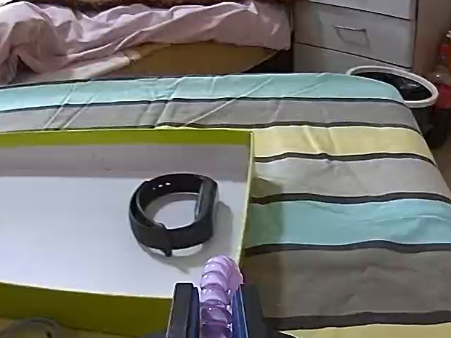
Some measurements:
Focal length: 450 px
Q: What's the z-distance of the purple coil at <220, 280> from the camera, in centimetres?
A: 13.2 centimetres or so.
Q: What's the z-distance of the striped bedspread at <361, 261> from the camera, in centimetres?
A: 23.6 centimetres or so.
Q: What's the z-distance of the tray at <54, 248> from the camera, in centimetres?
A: 26.4 centimetres or so.
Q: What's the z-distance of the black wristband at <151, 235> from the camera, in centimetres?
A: 25.1 centimetres or so.
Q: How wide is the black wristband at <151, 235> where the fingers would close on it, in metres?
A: I'd estimate 0.052 metres.
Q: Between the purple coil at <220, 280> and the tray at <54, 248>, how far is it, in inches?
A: They're about 6.5 inches apart.
